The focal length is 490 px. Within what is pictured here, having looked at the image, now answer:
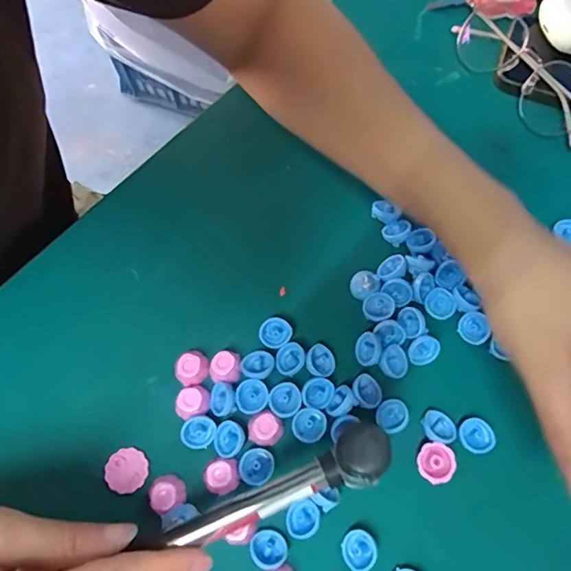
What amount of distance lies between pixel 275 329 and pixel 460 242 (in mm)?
121

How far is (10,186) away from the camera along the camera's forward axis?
11.33 inches

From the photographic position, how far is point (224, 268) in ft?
1.069

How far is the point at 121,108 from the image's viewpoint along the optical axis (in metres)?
1.210

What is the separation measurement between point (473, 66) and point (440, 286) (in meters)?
0.186

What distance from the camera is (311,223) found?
0.334m

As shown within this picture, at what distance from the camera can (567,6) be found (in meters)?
0.358

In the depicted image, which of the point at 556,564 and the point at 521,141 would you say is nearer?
the point at 556,564

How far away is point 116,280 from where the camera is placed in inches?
12.47

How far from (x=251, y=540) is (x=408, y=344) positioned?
0.462ft

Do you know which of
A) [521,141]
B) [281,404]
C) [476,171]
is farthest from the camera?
[521,141]

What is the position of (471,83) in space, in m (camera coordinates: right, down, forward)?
(0.143, -0.155, 0.376)

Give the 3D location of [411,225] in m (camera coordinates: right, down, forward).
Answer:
(0.082, -0.039, 0.319)

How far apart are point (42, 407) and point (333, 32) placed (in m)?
0.279

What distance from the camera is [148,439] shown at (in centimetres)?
28.3

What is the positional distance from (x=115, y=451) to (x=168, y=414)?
3.5 cm

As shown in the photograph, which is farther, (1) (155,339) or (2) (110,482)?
(1) (155,339)

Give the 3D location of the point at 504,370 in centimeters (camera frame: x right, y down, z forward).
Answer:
(13.3, 5.1, 29.6)

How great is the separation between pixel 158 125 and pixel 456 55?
0.969 meters

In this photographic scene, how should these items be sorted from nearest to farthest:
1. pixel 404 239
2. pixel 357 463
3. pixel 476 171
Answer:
pixel 357 463 → pixel 476 171 → pixel 404 239

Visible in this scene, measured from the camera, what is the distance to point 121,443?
28.1 centimetres

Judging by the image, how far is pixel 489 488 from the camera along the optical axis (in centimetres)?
27.8

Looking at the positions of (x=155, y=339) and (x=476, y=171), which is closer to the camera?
(x=476, y=171)
